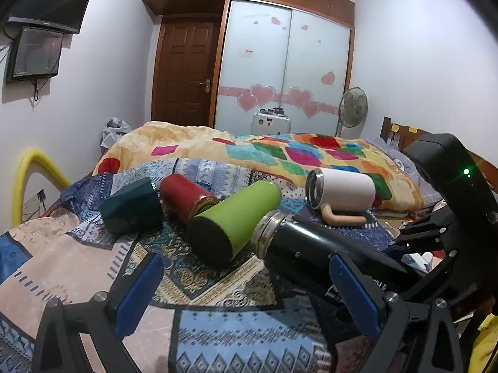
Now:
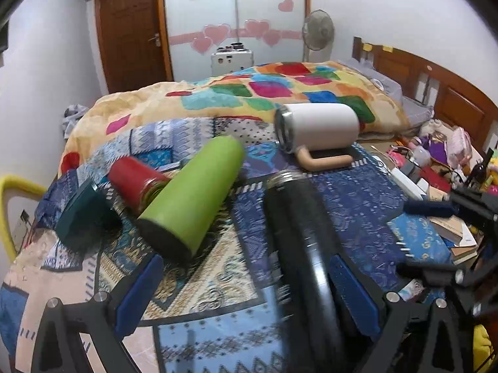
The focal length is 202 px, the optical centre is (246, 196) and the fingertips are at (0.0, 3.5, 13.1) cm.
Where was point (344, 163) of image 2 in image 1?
[358, 223]
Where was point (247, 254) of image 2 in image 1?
[273, 271]
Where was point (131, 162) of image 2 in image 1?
[184, 180]
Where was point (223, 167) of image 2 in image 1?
[263, 203]
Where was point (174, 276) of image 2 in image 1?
[206, 275]
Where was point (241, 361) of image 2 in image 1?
[256, 352]
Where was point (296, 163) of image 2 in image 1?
[319, 217]
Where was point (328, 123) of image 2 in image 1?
[351, 188]
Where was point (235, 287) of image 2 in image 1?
[259, 293]
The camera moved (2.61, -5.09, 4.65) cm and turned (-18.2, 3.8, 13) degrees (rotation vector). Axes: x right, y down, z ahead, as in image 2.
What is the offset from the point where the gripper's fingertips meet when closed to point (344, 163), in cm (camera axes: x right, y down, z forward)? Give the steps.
Same point in image 1: (358, 223)
Lens distortion: too large to triangulate
Depth ≈ 28.9 cm
Right of the camera ≈ 15.4 cm
Down from the camera ≈ -5.2 cm
Offset = (right, down, depth) − fingertips = (15.4, -5.2, 28.9) − (0.0, 3.5, 13.1) = (15.4, -8.7, 15.8) cm
Would the fingertips close on that exact spot? no
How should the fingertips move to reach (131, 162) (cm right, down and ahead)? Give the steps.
Same point in image 1: (184, 180)
Lens distortion: too large to triangulate
Depth ≈ 24.3 cm
Right of the camera ≈ -16.0 cm
Down from the camera ≈ -4.7 cm
Offset = (right, down, depth) − fingertips = (-16.0, -4.7, 24.3) − (0.0, 3.5, 13.1) = (-16.0, -8.2, 11.2) cm
Would the fingertips close on that exact spot? no
